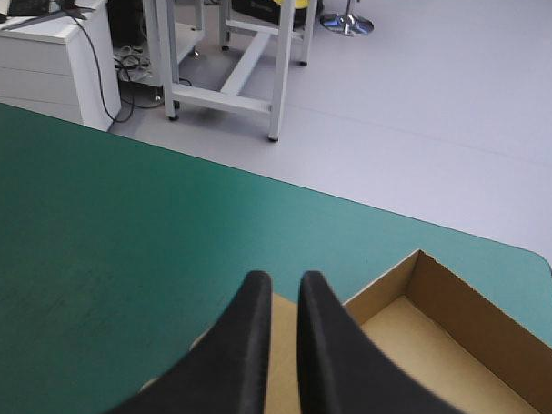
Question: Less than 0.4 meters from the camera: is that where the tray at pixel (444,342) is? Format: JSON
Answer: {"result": false}

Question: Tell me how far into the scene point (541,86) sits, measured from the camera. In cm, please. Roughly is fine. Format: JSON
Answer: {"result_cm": 284}

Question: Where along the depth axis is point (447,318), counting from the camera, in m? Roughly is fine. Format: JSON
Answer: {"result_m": 0.66}

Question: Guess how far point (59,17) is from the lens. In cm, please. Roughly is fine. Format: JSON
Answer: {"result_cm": 172}

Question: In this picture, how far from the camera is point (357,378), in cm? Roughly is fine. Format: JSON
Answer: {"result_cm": 7}

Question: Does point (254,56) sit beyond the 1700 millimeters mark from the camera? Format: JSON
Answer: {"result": true}

